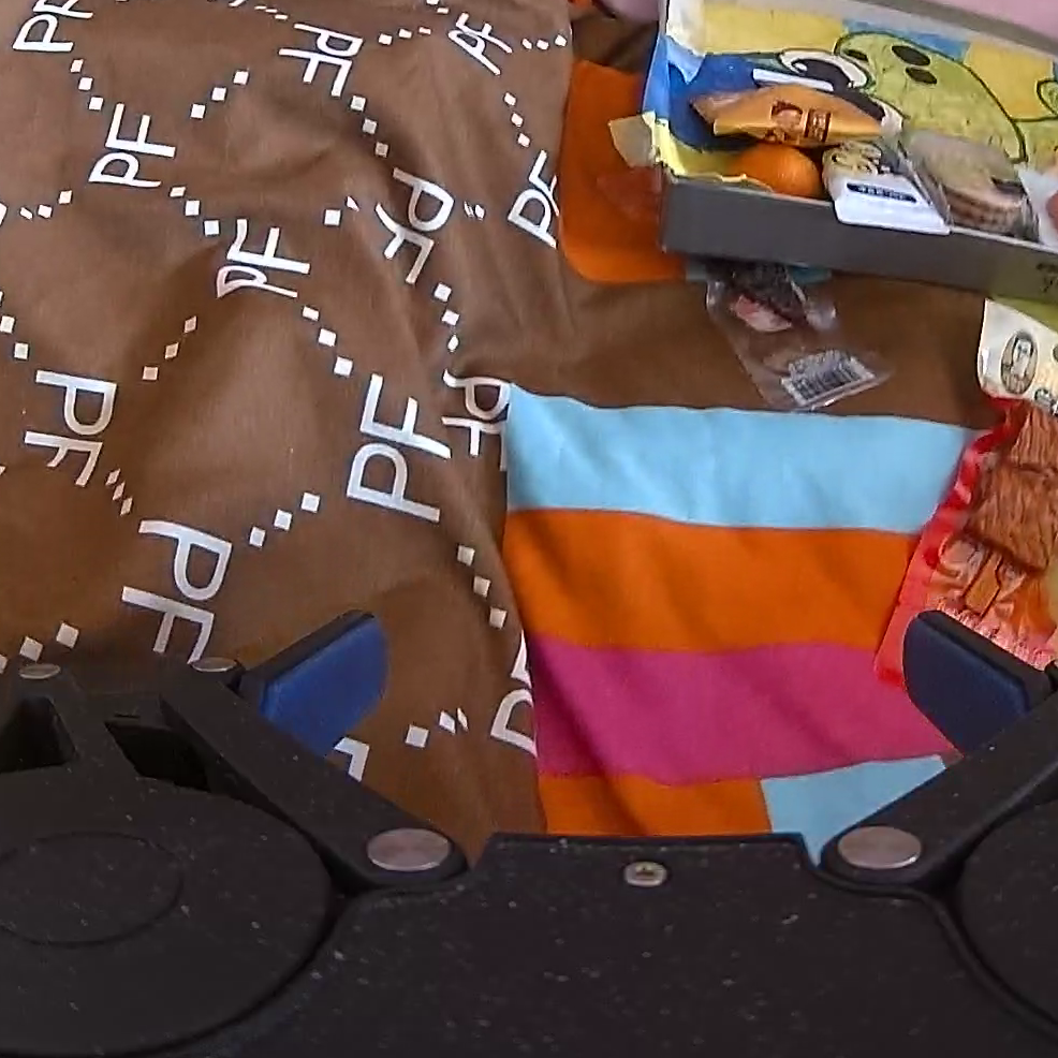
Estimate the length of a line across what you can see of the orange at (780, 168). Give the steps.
True size ~ 3.3 cm
Endpoints: (738, 158), (821, 179)
Apparent size = sqrt((821 - 738)**2 + (179 - 158)**2) = 86 px
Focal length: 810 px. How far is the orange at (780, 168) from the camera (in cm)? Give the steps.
Depth = focal length * true size / apparent size = 810 * 3.3 / 86 = 31.1 cm
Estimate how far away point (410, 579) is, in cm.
19.8
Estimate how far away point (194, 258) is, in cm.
20.7
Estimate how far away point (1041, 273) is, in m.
0.300
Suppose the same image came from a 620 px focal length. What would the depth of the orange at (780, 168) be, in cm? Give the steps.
Depth = focal length * true size / apparent size = 620 * 3.3 / 86 = 23.8 cm
